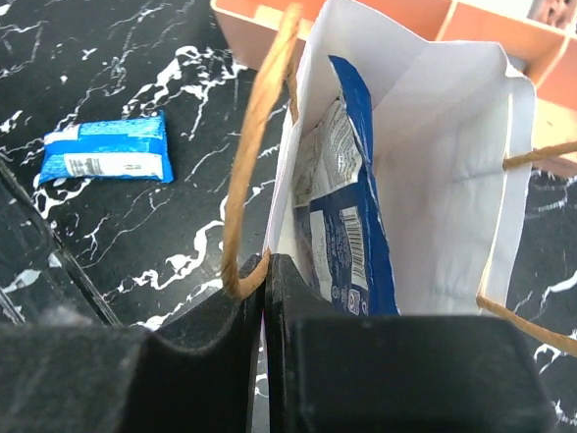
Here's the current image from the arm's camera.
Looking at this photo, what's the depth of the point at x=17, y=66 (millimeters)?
375 millimeters
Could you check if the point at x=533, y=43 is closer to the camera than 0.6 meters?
yes
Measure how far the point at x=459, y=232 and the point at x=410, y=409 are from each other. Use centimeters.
16.5 centimeters
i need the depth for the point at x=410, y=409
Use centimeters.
3.0 centimeters
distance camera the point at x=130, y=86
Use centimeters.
36.7 centimeters
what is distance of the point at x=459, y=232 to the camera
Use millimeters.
179 millimeters
